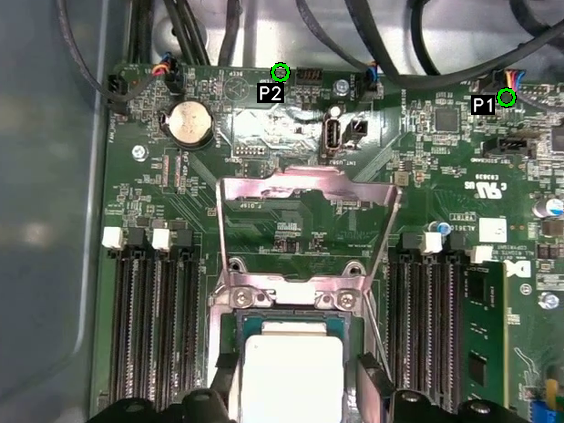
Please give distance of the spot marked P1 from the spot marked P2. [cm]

11.2 cm

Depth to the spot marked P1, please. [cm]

17.8 cm

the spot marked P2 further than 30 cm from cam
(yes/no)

no

